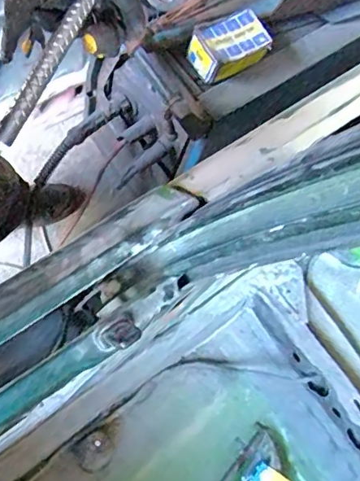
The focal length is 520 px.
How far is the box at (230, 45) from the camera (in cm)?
89.9
